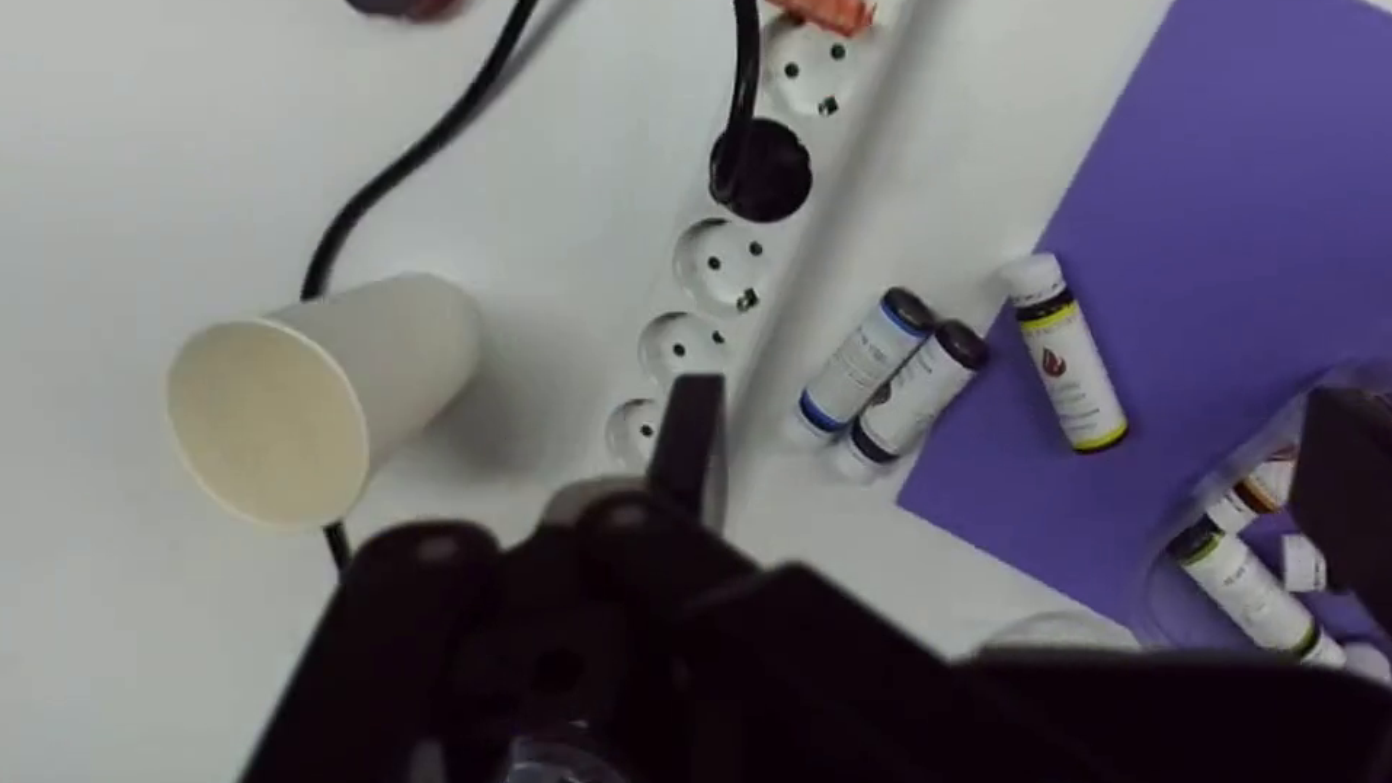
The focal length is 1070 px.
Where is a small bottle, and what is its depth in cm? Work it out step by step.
Position in the image: (1048, 312)
Endpoints: (1023, 257), (1105, 448)
Size in the image = sqrt((1105 - 1023)**2 + (448 - 257)**2) = 208 px
True size ~ 8.0 cm
Depth = focal length * true size / size in the image = 1070 * 8.0 / 208 = 41.2 cm
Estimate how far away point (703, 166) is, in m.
0.397
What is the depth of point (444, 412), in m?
0.501
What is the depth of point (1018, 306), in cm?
40.2
